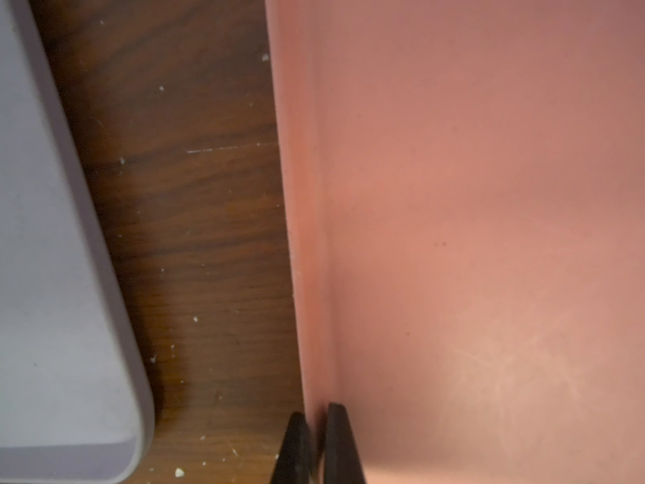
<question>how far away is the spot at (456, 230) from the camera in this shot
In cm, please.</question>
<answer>about 8.2 cm</answer>
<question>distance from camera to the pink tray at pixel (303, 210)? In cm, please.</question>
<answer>about 8.6 cm</answer>
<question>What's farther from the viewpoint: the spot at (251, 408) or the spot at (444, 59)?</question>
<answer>the spot at (251, 408)</answer>
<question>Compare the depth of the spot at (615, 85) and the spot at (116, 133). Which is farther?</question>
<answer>the spot at (116, 133)</answer>
